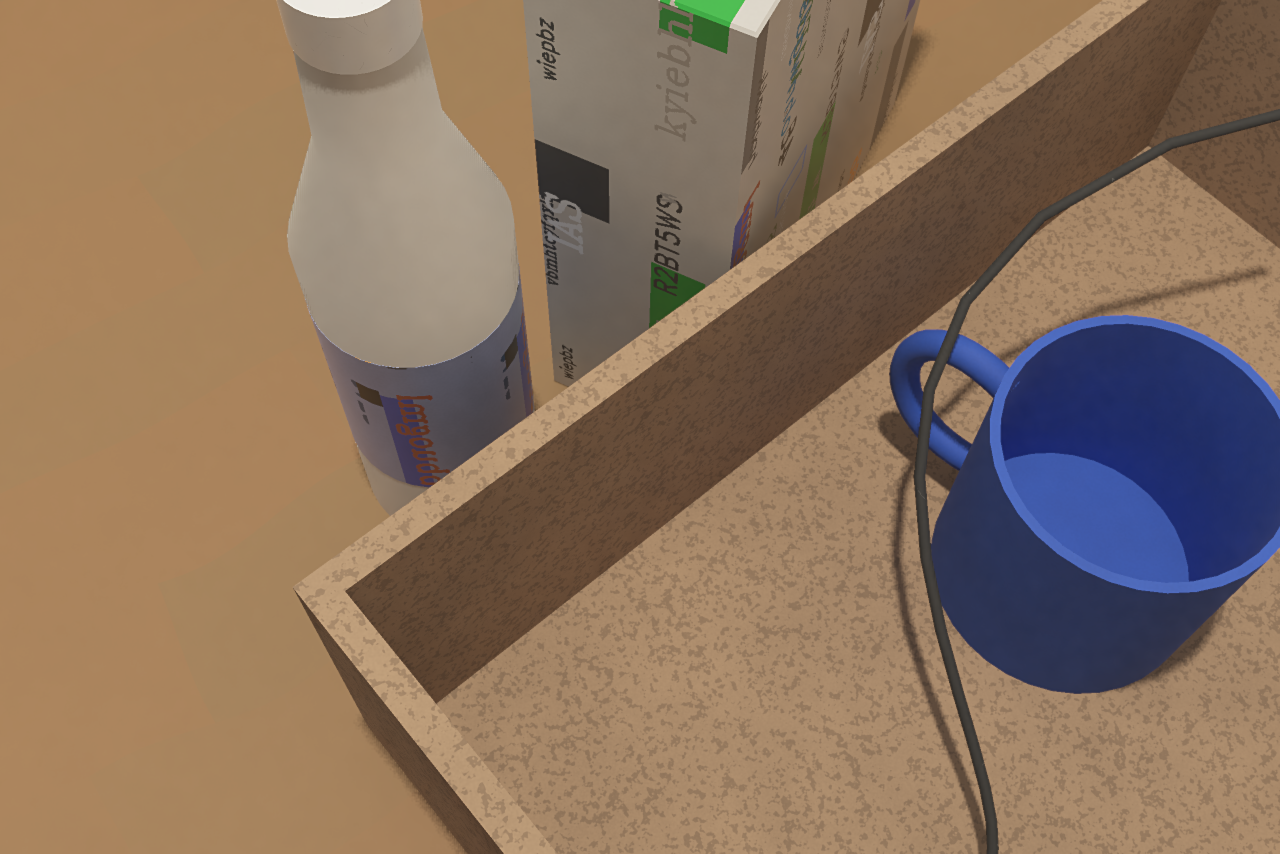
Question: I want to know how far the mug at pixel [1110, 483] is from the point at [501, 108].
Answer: 27.5 centimeters

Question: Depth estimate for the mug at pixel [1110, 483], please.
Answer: 49.8 centimeters

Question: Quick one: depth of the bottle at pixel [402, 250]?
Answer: 35.6 centimeters

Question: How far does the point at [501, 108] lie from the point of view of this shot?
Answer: 58.1 centimeters

